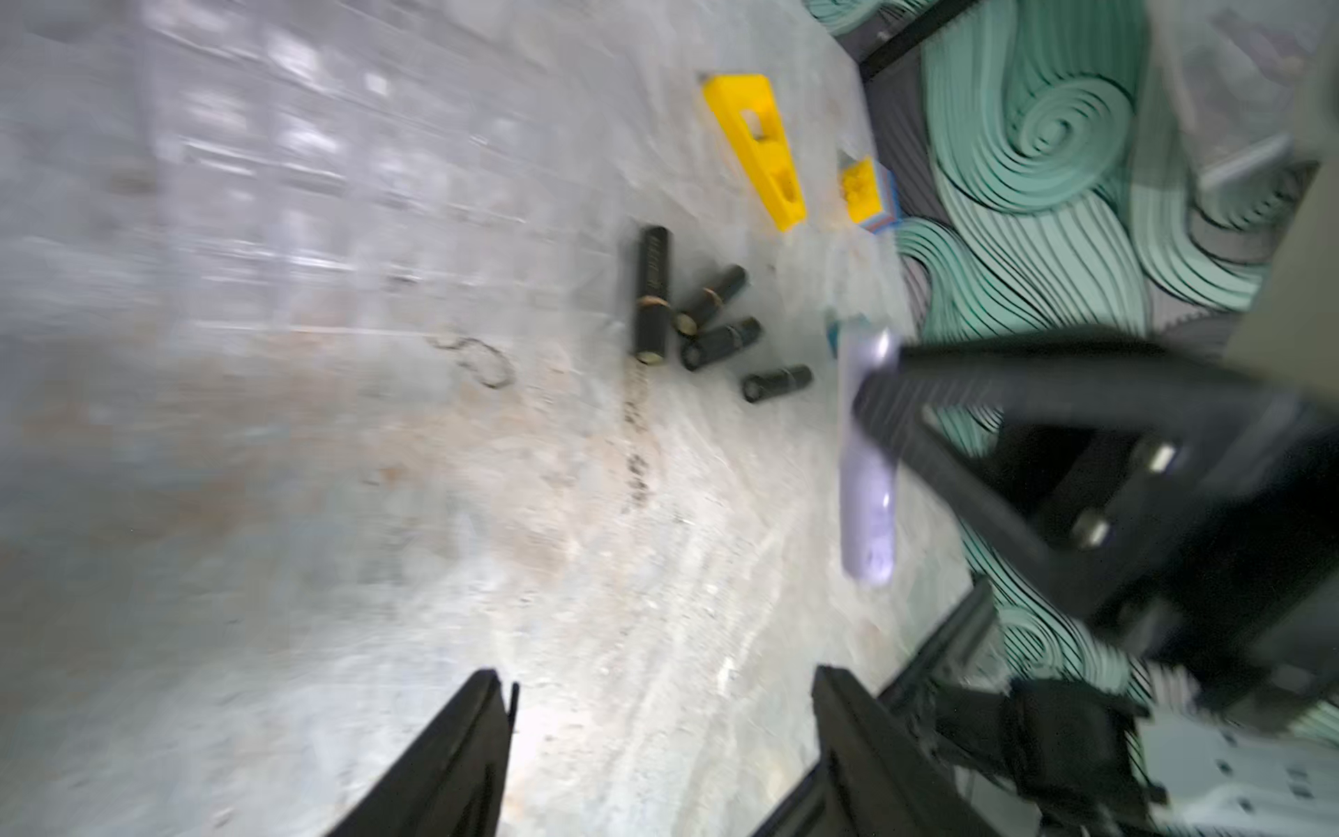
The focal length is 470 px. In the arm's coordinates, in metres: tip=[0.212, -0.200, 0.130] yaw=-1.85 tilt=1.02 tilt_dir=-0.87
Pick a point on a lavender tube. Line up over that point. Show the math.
Lavender tube: at (867, 344)
Going straight down, the gripper lands at: (445, 644)
Gap right in the image ≈ 0.057 m
Gap up in the image ≈ 0.083 m
Image right, in the arm's axes = (cos(yaw), sin(yaw)) = (cos(-1.85), sin(-1.85)) = (-0.276, -0.961)
Image up, in the arm's axes = (-sin(yaw), cos(yaw)) = (0.961, -0.276)
Move = gap right × image right + gap up × image up = 0.057 × (-0.276, -0.961) + 0.083 × (0.961, -0.276) = (0.064, -0.078) m
Goal = tip + move = (0.212, -0.200) + (0.064, -0.078) = (0.276, -0.278) m
Length of the move = √(0.064² + (-0.078)²) = 0.101 m
Lined up already (within 0.02 m)? 0.101 ≥ 0.02, so no
